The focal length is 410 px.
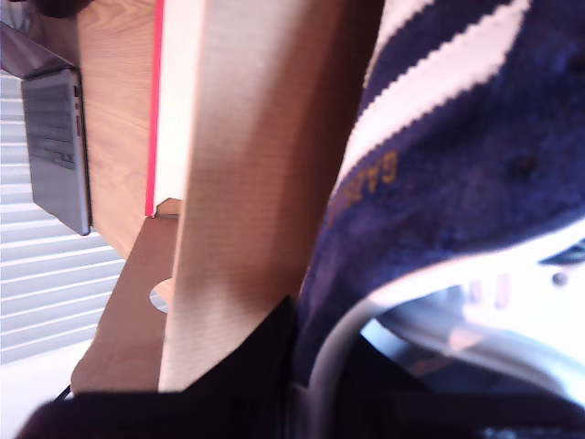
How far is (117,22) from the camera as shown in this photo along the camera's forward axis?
0.434 m

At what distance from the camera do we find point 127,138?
45.1cm

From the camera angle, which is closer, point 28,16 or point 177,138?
point 177,138

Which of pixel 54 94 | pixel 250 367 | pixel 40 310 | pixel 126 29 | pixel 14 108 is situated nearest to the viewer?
pixel 250 367

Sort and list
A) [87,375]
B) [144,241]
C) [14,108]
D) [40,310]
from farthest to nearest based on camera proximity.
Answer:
1. [40,310]
2. [14,108]
3. [144,241]
4. [87,375]

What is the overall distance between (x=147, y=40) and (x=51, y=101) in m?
0.274

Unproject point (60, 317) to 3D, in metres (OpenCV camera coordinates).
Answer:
(-0.471, 0.196, 0.832)

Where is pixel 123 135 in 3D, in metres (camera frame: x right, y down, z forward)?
(-0.190, -0.092, 0.457)

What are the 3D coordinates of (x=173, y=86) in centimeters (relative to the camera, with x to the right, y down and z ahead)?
(-9.7, -10.4, 32.6)

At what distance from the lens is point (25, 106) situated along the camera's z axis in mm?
690

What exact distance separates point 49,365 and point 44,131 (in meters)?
0.502

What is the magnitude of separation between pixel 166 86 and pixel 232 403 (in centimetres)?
31.3

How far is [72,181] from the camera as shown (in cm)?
55.2

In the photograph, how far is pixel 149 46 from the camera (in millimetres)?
387

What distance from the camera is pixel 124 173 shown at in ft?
1.524

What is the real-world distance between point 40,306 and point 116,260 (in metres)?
0.158

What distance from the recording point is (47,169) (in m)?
0.636

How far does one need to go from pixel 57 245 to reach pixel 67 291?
0.325 feet

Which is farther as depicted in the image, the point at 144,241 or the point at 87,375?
the point at 144,241

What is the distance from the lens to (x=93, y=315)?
2.839 feet

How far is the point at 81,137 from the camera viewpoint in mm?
529

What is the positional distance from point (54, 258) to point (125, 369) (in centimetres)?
69.7

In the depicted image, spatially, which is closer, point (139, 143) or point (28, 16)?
point (139, 143)
